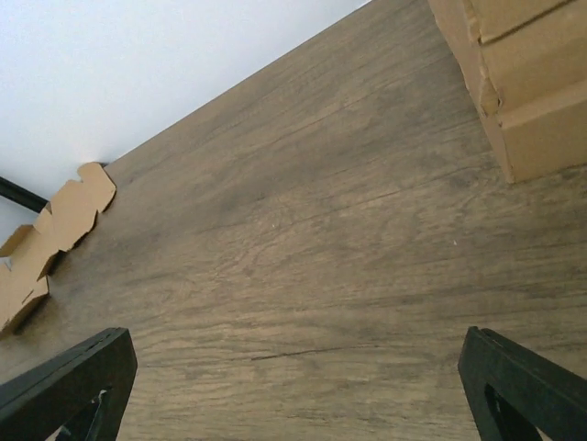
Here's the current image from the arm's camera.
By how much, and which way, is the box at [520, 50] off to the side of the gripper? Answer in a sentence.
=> Seen from the wrist camera, the box at [520, 50] is offset from the fingertips by 9.7 centimeters to the right.
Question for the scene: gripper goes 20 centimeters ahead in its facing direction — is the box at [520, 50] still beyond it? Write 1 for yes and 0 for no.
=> 0
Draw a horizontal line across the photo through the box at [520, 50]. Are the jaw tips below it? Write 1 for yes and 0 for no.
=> 1.
